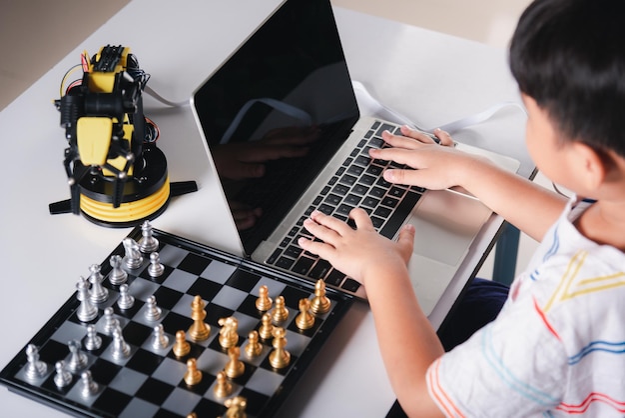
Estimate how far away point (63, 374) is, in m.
1.04
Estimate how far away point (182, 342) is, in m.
1.07
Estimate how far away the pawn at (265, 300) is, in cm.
114.4
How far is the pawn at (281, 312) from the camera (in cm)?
112.5
